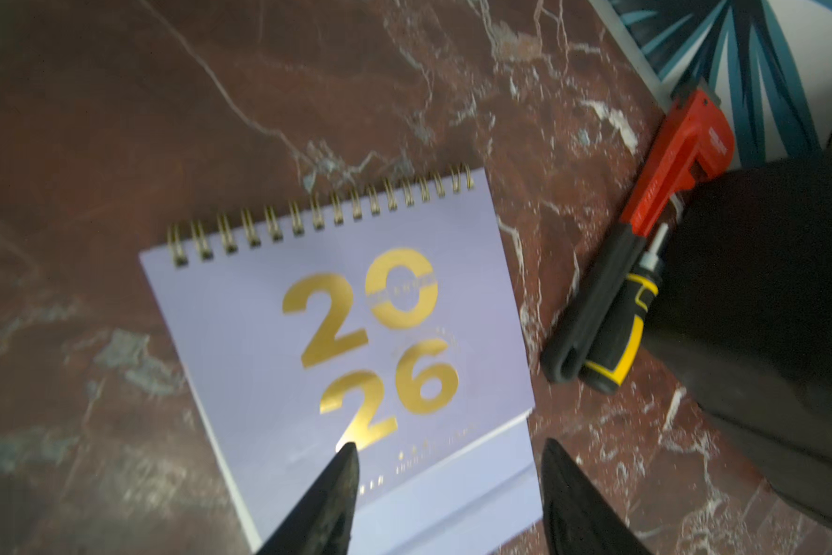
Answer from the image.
### Does reaching the toolbox at column 790, row 335 mean moving the hand left or right?
right

### Along the line the hand is pointing, how far ahead of the fingertips does the flat lilac spiral-bound calendar at column 337, row 345 lie (mm)? No need to be exact. Digits only.
52

### how far forward must the claw go to be level with the toolbox at column 790, row 335
Answer in mm. No need to be exact. Digits only.
58

